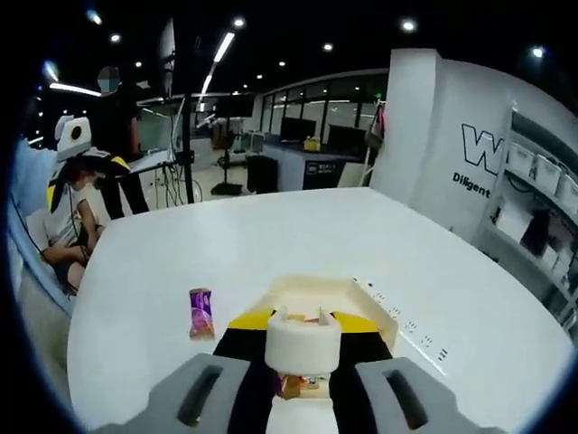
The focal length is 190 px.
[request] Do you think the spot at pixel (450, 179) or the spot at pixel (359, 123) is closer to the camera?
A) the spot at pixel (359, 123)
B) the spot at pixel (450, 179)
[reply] B
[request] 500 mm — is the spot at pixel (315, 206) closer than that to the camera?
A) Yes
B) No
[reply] B
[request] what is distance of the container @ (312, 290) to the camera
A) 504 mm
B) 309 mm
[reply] B
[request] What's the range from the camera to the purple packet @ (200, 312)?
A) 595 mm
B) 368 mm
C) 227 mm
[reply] C
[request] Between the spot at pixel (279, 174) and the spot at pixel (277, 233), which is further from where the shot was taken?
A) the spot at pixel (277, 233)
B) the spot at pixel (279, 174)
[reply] B
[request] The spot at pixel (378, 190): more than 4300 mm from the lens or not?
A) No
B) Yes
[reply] A
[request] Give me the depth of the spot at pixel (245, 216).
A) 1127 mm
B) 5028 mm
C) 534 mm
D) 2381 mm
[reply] C
